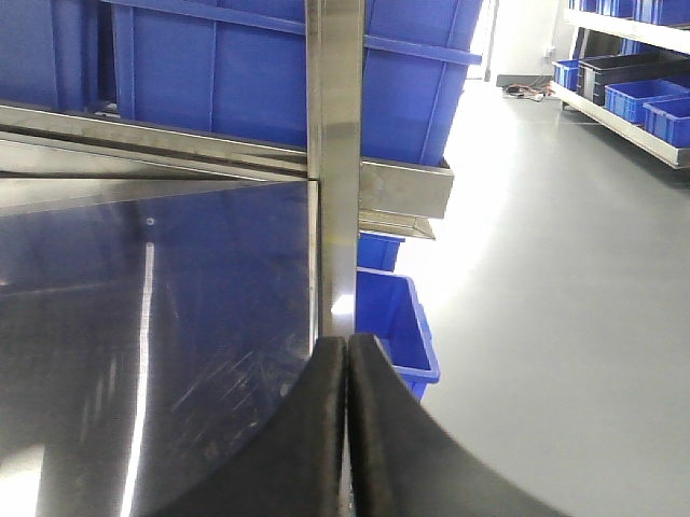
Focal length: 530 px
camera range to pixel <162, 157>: 0.68 metres
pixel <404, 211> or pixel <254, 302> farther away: pixel <404, 211>
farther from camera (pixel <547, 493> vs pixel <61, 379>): pixel <547, 493>
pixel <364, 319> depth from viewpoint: 1.31 metres
